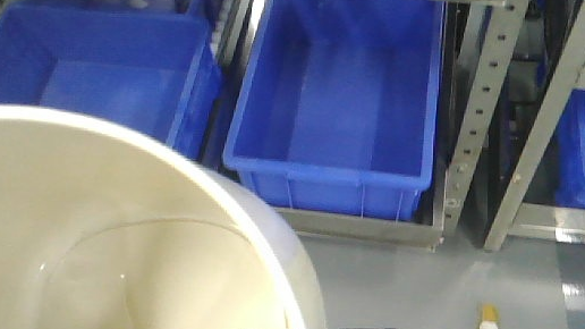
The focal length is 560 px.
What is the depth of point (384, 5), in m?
1.281
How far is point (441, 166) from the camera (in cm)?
103.8
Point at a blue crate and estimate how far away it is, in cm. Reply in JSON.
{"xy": [333, 128], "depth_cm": 121.5}
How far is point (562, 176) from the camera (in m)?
1.073
